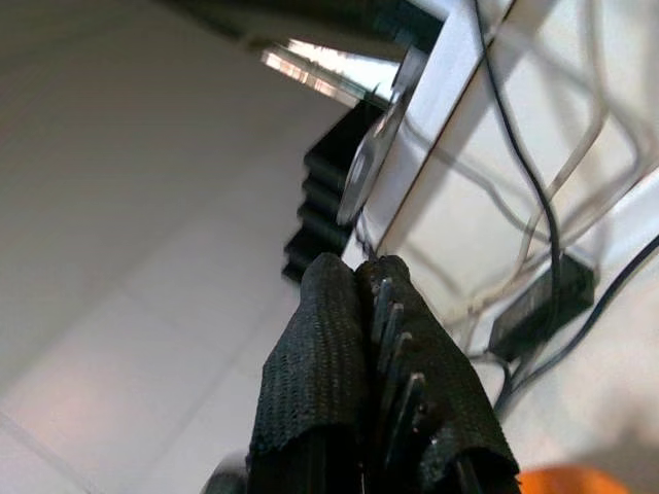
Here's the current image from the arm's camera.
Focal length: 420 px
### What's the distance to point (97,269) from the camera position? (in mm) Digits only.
877

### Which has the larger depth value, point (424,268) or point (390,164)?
point (424,268)

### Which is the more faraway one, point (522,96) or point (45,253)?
point (45,253)

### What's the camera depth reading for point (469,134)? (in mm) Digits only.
400

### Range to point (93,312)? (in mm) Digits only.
841

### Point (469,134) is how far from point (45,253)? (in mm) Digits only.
897

